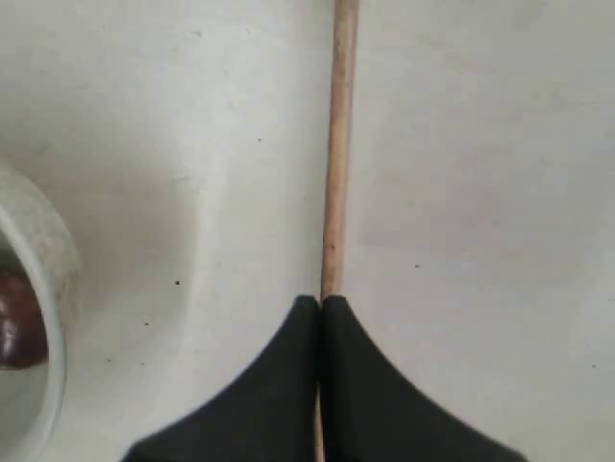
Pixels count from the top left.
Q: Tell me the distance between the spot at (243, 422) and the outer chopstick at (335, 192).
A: Approximately 10.4 cm.
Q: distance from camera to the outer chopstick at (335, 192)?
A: It's 16.0 cm away.
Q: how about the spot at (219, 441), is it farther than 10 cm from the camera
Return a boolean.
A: false
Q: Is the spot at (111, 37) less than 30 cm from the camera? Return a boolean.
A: true
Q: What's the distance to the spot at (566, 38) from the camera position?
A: Somewhere near 14.2 cm.
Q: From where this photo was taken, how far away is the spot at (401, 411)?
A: Around 6.8 cm.
